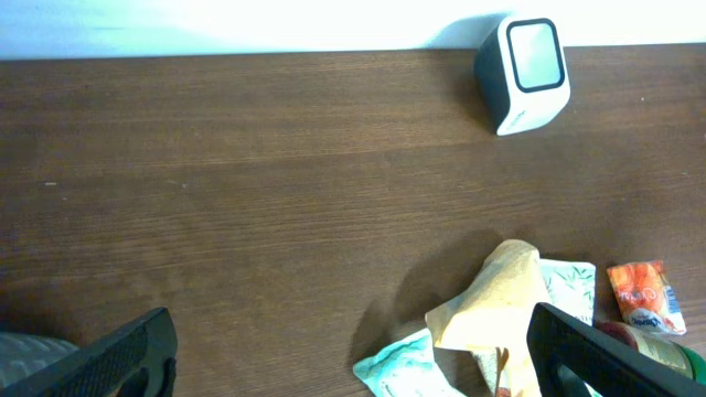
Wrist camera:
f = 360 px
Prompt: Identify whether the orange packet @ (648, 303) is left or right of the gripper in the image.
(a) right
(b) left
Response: a

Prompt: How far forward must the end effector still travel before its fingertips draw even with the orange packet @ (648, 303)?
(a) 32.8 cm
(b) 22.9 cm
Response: b

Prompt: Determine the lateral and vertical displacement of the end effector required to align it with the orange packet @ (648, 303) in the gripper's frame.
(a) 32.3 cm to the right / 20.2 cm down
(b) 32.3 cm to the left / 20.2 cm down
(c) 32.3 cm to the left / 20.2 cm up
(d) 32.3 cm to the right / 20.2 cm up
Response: a

